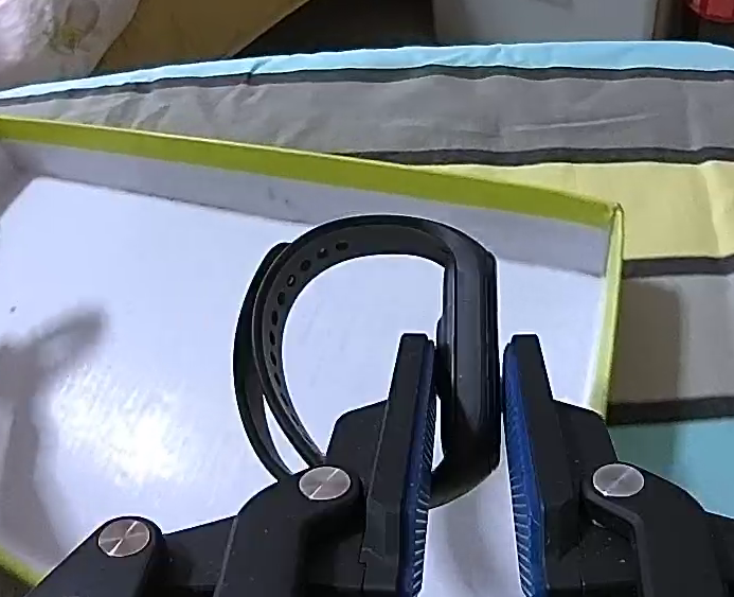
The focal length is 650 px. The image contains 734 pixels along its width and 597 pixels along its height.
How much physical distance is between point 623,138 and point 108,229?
209 millimetres

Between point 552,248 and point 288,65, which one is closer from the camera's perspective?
point 552,248

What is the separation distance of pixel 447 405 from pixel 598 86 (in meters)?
0.193

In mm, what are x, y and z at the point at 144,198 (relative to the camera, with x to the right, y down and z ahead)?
(-92, -38, 255)

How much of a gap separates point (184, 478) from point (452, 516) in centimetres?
7.9

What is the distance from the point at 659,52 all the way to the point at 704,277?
0.410 feet

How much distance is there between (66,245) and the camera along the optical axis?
0.816ft

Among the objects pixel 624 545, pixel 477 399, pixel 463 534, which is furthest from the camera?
pixel 463 534

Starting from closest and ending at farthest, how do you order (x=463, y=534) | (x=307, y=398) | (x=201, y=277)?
1. (x=463, y=534)
2. (x=307, y=398)
3. (x=201, y=277)

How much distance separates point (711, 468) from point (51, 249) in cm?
25.1

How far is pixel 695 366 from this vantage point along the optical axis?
0.590 ft

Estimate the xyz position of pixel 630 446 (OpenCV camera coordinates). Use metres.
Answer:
(0.073, 0.044, 0.172)

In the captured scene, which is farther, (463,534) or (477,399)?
(463,534)

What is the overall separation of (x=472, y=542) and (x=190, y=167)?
0.533 ft

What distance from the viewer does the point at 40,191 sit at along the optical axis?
10.63 inches

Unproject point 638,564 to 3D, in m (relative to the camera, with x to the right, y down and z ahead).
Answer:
(0.028, 0.030, 0.063)

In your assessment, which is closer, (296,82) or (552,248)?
(552,248)

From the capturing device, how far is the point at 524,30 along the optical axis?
950 mm

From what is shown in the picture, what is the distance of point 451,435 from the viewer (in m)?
0.114

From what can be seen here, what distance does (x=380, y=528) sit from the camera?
7.5 cm

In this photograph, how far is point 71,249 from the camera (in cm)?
24.7

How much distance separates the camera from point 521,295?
0.203 metres

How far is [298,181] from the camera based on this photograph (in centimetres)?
22.0
